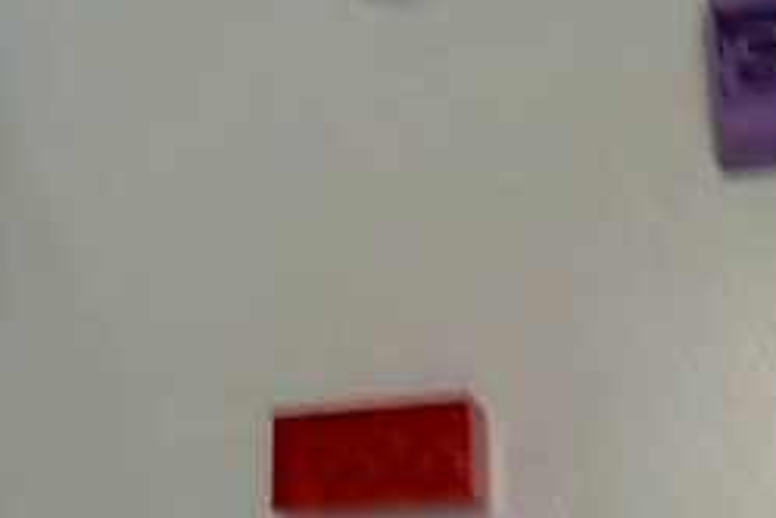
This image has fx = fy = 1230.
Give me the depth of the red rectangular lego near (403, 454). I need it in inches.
About 14.6in

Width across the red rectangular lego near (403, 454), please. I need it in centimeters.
About 3.2cm

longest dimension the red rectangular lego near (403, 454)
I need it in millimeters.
About 68mm

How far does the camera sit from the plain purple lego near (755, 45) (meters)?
About 0.382m

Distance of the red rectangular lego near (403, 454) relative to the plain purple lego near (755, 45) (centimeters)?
About 16.8cm

